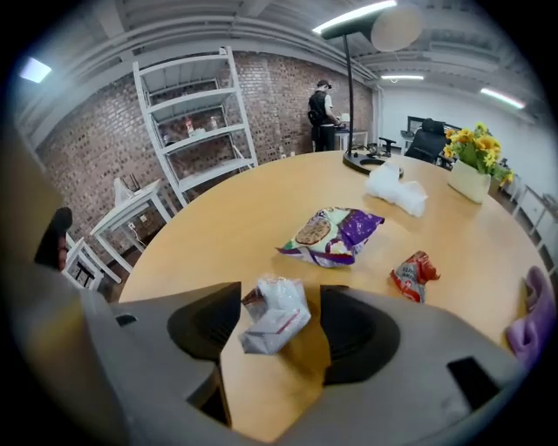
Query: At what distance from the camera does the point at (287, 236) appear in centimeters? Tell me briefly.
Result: Looks like 17.4 cm.
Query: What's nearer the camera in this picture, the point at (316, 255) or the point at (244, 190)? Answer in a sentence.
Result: The point at (316, 255) is closest.
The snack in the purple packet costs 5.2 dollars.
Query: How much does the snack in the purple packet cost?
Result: 5.2 dollars
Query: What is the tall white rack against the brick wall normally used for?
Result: Storing things on shelves
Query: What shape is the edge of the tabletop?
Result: Curved, rounded
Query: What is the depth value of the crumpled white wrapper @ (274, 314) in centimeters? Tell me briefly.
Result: Roughly 8.0 cm.
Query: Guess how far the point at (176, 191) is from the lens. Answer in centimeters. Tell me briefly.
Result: Around 108.5 cm.
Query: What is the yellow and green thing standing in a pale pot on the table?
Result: A bunch of flowers
